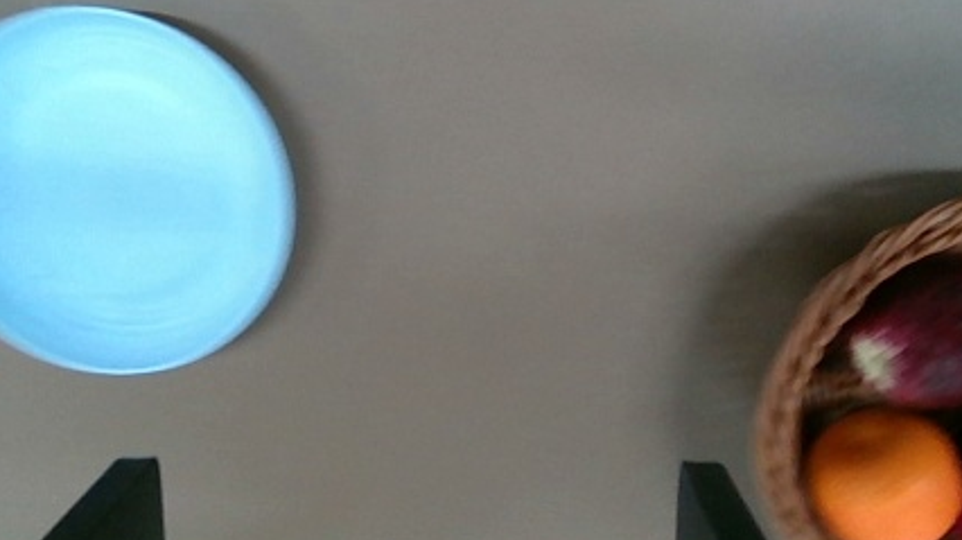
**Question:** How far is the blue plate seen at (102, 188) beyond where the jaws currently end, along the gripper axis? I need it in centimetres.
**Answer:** 30.9 centimetres.

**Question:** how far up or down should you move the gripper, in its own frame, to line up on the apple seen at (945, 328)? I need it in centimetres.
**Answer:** 2.6 centimetres down.

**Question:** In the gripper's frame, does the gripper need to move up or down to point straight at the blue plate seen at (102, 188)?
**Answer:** Up.

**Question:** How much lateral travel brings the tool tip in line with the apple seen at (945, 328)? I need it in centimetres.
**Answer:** 22.7 centimetres to the right.

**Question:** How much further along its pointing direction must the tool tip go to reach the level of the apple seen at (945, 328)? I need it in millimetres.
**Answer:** 235 millimetres.

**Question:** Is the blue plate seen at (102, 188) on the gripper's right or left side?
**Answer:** Left.

